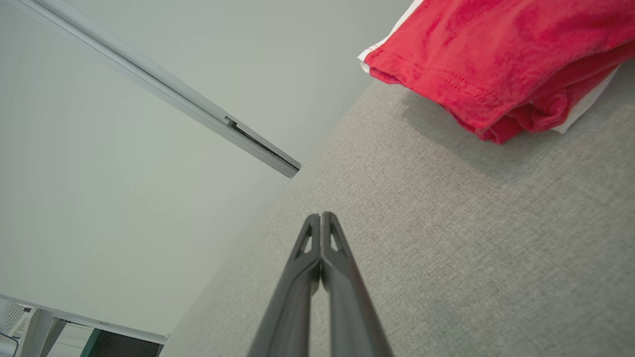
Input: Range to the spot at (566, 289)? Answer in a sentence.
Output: The spot at (566, 289) has a depth from the camera of 111 mm.
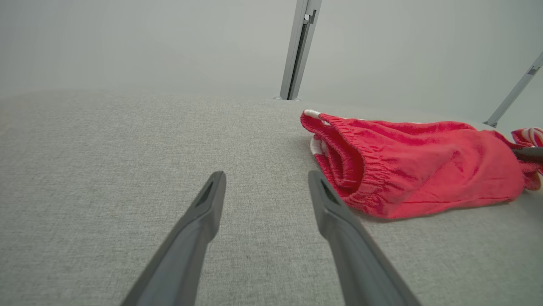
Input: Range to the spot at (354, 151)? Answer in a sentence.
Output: The spot at (354, 151) has a depth from the camera of 190 mm.
